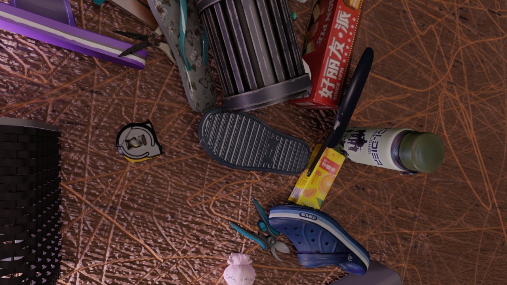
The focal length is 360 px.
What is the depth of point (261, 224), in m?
0.720
